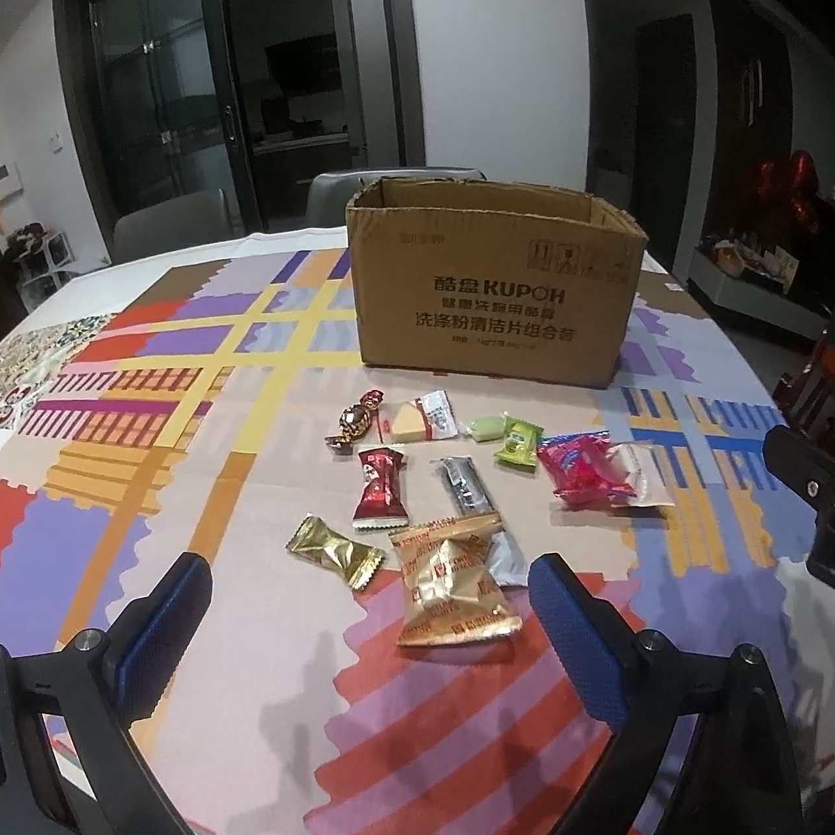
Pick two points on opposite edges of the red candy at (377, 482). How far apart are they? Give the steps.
Real size ≈ 5.6 cm
Endpoints: (375, 448), (381, 529)
Apparent size = sqrt((381 - 375)^2 + (529 - 448)^2) = 81 px
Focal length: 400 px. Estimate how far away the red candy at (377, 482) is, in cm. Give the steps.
Distance from the camera = focal length * real size / apparent size = 400 * 5.6 / 81 = 27.7 cm
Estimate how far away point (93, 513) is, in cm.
28.1
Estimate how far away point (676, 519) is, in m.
0.226
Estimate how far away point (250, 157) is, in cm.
132.1
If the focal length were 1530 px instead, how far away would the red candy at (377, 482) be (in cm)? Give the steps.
Distance from the camera = focal length * real size / apparent size = 1530 * 5.6 / 81 = 105.8 cm
